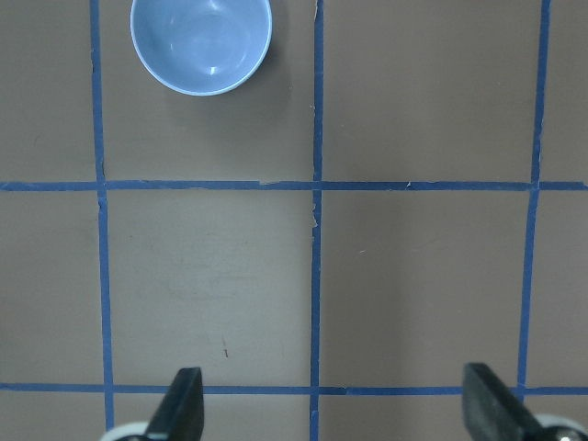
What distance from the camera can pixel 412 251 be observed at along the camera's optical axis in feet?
1.582

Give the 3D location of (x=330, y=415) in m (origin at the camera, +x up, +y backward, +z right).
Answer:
(-0.229, -0.503, 0.040)

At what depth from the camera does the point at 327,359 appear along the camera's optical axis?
0.496m

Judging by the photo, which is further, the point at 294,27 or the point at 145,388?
the point at 145,388

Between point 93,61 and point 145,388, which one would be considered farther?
point 145,388

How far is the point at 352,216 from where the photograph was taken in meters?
0.479

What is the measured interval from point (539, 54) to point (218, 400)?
53.0cm

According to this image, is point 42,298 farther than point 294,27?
Yes

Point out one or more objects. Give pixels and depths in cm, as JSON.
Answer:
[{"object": "blue bowl", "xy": [201, 40], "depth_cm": 45.5}]

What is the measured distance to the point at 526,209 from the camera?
477 mm

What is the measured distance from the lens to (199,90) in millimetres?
425

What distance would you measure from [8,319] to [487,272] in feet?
1.818

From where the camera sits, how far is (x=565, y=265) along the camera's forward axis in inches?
19.03

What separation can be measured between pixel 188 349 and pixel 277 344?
10.3 cm

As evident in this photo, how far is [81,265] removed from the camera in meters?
0.486

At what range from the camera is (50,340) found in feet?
1.626

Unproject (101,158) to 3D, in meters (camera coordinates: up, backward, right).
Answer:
(0.071, -0.474, -0.217)

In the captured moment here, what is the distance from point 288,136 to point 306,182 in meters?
0.054
